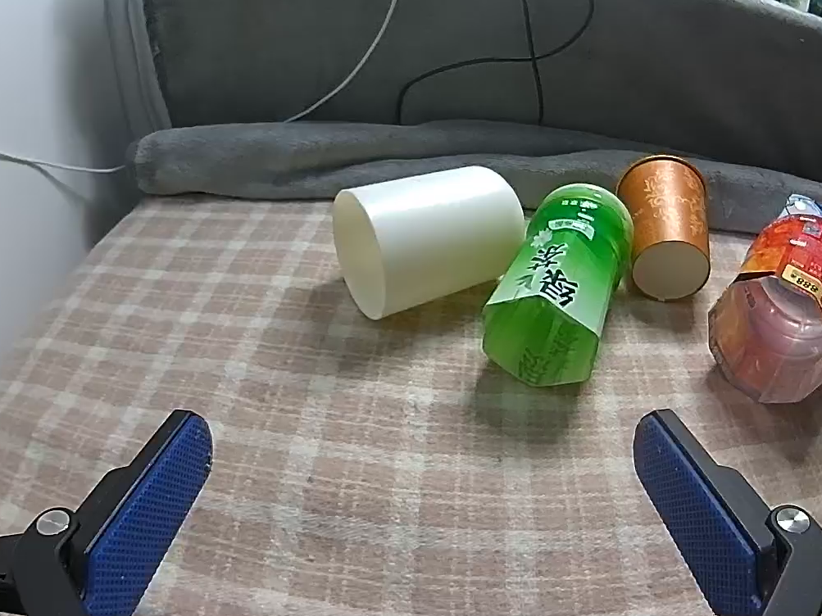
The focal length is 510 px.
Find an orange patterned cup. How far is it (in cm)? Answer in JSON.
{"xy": [667, 236], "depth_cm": 27.8}
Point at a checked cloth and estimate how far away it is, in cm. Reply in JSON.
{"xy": [351, 502], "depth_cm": 19.4}
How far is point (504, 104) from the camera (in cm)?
38.7
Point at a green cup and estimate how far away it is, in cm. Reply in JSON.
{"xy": [556, 289], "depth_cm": 22.2}
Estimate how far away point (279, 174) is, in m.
0.379
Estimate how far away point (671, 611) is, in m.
0.150
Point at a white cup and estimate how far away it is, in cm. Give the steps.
Pixel: (425, 240)
Edge pixels: (415, 176), (445, 296)
Size in the image = √((445 - 415)² + (296 - 176)²) = 124 px
Physical size ≈ 6.8 cm
Distance from the camera = focal length · physical size / size in the image = 510 · 6.8 / 124 = 28.0 cm
